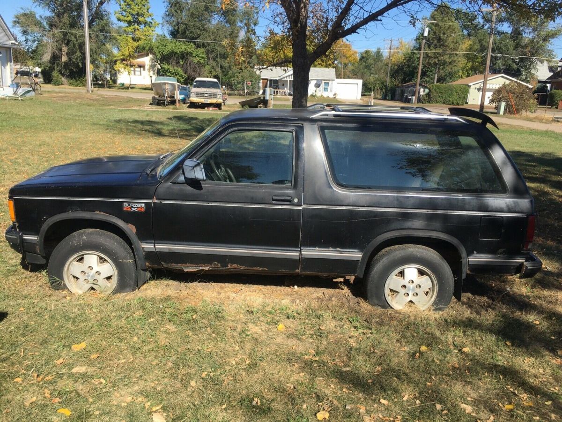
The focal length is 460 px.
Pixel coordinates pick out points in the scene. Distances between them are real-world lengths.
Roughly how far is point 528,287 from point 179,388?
3.93m

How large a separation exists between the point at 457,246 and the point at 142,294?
2.92 m

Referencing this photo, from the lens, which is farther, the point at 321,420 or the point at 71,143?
the point at 71,143

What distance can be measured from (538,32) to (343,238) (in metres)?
65.4

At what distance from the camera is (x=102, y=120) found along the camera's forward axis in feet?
63.2

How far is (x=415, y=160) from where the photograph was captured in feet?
13.5

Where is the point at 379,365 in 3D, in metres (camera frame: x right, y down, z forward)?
(0.75, 1.18, 3.48)

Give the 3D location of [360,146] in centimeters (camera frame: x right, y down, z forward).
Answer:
(71, -58, 411)

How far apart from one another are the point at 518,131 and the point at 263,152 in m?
24.9

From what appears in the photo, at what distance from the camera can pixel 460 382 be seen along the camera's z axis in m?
3.33

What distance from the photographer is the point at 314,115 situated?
418cm

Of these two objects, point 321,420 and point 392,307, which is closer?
point 321,420

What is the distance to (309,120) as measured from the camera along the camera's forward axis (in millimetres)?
4121

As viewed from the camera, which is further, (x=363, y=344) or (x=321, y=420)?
(x=363, y=344)

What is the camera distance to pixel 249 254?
163 inches

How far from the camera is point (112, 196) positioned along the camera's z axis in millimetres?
4066

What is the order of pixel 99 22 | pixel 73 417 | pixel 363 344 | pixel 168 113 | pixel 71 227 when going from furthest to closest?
pixel 99 22
pixel 168 113
pixel 71 227
pixel 363 344
pixel 73 417

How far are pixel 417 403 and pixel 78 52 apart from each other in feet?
185

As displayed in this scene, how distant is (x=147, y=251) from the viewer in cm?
418

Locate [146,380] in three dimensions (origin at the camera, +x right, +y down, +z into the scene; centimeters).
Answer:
(-94, 118, 320)

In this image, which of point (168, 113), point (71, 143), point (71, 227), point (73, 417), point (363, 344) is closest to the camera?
point (73, 417)

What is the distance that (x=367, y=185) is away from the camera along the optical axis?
13.3 feet

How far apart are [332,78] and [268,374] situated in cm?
6445
